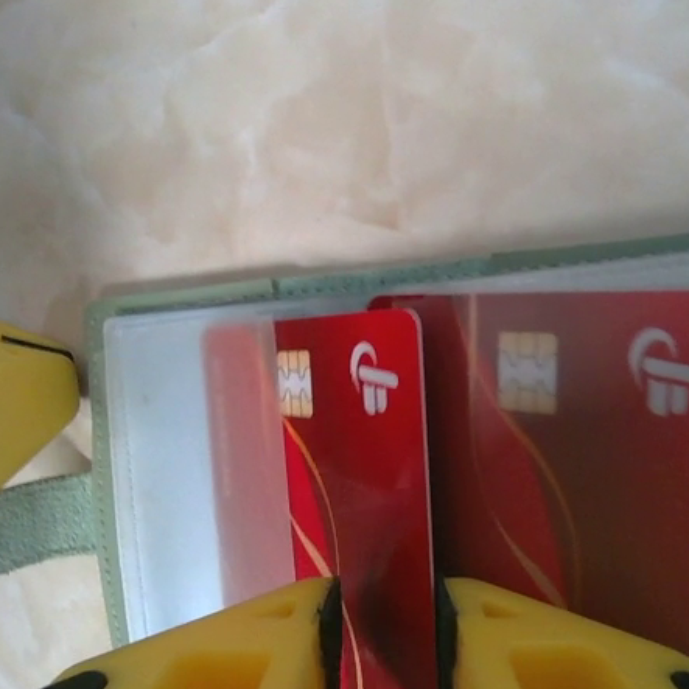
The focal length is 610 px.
L/R of the green strap w.r.t. gripper ... left
wrist-cam end effector alignment to the red card at column 588, row 409 (cm; count left and down as positive) ... (-3, -3)
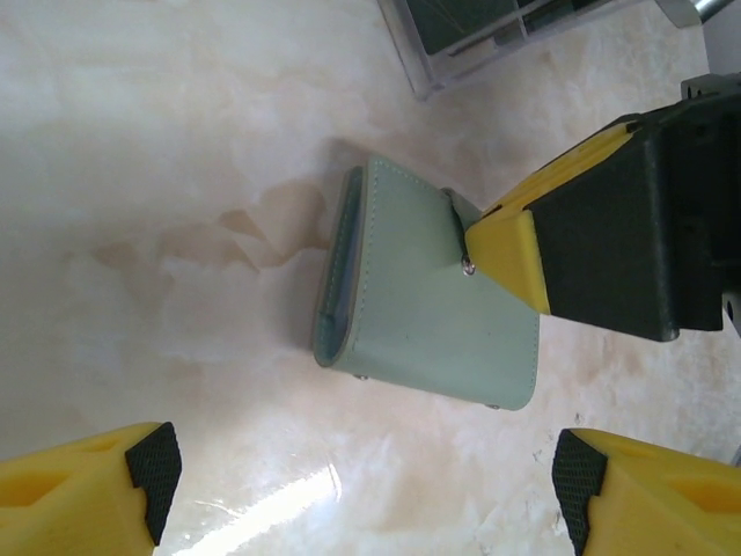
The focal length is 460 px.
L/R of the pale green card holder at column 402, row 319 w.r.t. gripper ... right
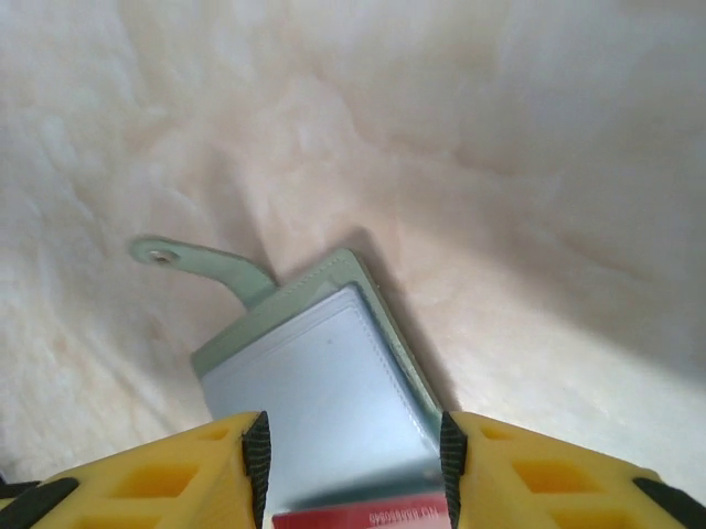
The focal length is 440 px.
L/R of the red card w.r.t. gripper ... right
